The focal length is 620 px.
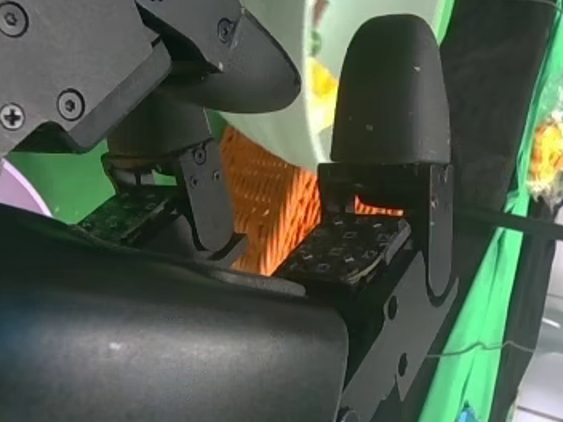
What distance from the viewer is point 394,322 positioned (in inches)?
5.07

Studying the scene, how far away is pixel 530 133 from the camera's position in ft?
3.32

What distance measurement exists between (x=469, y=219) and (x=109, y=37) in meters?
0.88

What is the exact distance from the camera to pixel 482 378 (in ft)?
3.30

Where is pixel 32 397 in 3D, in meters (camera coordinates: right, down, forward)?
(-0.025, 0.019, 0.067)

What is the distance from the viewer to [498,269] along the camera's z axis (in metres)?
0.98

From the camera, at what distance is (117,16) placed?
0.11 m

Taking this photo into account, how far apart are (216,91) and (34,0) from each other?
5.8 cm

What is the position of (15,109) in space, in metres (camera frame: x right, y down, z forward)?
(-0.040, -0.015, 0.097)

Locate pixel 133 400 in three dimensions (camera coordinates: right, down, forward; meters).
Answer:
(-0.017, 0.021, 0.074)

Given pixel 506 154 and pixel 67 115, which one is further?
pixel 506 154

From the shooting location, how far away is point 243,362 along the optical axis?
0.09m

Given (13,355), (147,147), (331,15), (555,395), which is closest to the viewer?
(13,355)

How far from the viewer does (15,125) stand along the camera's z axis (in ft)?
0.32

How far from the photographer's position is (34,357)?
68 mm

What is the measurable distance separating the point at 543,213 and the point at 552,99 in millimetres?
226

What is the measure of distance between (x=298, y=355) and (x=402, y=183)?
0.06m

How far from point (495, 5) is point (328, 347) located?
1113mm

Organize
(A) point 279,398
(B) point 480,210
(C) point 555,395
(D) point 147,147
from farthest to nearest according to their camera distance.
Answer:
(C) point 555,395, (B) point 480,210, (D) point 147,147, (A) point 279,398

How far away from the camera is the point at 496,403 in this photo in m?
1.18

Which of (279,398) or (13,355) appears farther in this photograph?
(279,398)

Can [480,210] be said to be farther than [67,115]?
Yes

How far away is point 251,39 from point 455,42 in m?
1.01
